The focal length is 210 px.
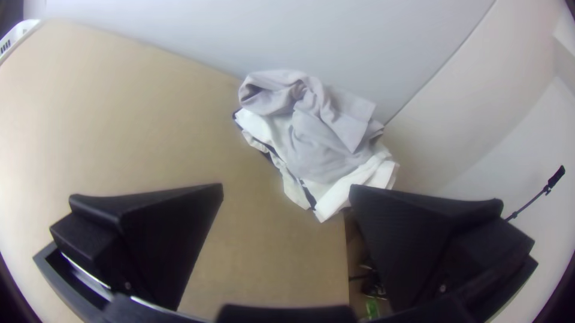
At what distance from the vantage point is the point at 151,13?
1.523ft

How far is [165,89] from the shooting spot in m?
0.392

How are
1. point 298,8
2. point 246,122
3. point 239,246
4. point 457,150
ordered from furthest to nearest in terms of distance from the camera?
point 457,150
point 298,8
point 246,122
point 239,246

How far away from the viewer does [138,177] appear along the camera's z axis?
0.856ft

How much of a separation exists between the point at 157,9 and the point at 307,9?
1.542 ft

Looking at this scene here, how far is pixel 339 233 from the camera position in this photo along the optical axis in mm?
385

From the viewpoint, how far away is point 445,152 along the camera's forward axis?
898mm

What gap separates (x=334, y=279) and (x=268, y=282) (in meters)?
0.134

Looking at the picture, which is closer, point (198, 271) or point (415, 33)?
point (198, 271)

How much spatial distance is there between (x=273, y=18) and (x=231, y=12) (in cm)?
12.4

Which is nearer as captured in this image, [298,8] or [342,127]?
[342,127]

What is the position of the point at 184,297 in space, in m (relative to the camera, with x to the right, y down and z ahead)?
(-0.143, 0.221, 0.190)

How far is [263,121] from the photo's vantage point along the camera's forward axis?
0.328 metres

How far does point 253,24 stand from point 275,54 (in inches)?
4.60

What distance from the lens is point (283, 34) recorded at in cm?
54.9

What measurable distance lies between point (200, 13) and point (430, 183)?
1565mm

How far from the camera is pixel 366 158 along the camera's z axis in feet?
0.968

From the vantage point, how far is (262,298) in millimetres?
240

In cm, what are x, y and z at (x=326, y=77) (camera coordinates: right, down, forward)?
(12.5, -19.7, 65.2)

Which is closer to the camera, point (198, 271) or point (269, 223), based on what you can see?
point (198, 271)

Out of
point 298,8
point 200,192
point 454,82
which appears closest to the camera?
point 200,192

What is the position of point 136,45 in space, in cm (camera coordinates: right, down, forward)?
(-42.8, -25.8, 42.0)

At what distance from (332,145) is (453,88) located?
0.715 metres
